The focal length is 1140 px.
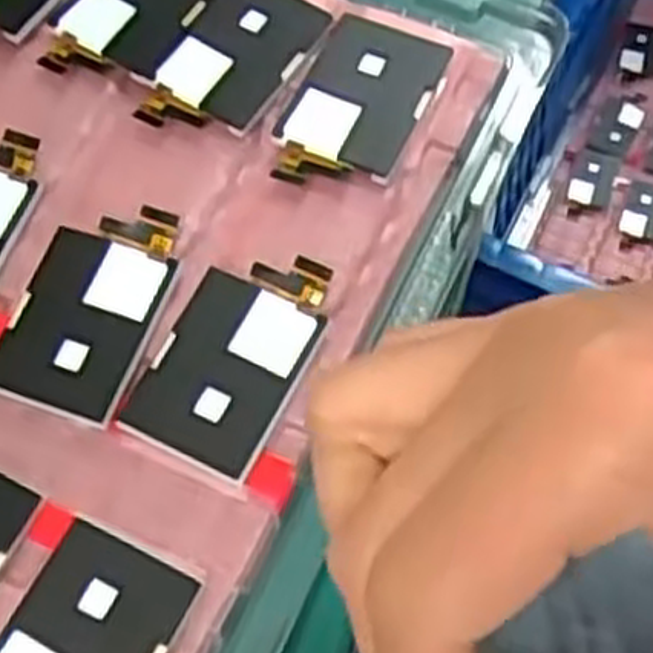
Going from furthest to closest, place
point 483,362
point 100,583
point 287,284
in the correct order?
1. point 287,284
2. point 100,583
3. point 483,362

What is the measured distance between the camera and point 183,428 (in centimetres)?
27.9

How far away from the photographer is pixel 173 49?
0.32 meters

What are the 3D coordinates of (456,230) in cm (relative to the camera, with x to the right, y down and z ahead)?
(3.6, -2.7, 31.1)

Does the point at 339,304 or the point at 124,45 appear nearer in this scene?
the point at 339,304

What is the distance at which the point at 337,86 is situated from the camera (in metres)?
0.32

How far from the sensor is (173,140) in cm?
31.6

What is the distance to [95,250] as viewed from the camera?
0.987 ft

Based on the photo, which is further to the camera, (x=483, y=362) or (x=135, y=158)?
(x=135, y=158)

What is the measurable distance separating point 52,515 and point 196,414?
0.134ft

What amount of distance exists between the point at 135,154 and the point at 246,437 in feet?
0.29

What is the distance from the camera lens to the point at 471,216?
0.31 metres

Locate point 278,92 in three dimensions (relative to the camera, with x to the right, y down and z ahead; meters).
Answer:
(-0.014, -0.066, 0.319)

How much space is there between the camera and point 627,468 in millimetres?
162

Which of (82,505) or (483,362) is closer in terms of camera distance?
(483,362)

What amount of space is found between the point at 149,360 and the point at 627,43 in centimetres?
69.0

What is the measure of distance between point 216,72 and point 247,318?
0.08 m

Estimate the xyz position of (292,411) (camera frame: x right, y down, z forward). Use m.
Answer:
(-0.008, 0.021, 0.285)

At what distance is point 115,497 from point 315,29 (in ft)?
0.47

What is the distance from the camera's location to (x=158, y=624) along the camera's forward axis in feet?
0.86

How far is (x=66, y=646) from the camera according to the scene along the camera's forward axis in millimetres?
261

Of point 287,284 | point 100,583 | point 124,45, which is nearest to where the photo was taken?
point 100,583

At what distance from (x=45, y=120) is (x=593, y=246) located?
0.57 meters
